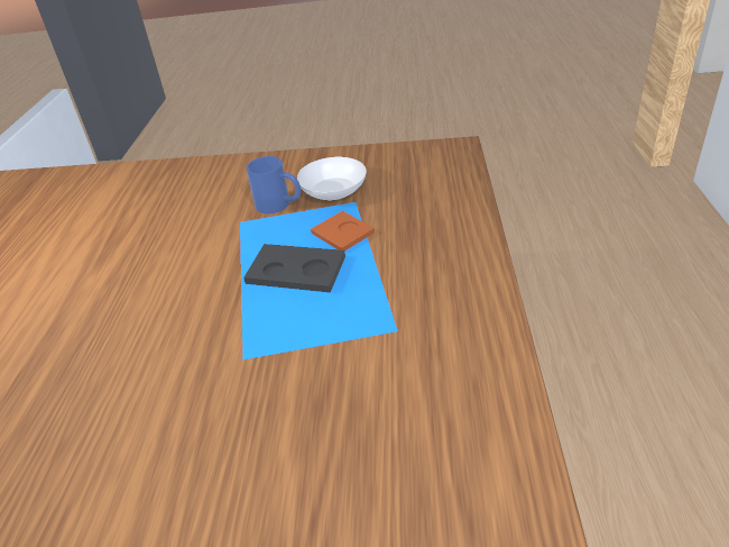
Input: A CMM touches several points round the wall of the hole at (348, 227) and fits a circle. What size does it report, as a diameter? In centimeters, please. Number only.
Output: 3.5
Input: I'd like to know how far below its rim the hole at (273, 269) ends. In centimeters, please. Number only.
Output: 0.7
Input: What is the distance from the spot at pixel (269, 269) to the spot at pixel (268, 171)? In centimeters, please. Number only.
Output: 24.4
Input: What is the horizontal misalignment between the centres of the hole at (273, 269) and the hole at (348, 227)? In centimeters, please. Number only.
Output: 15.9
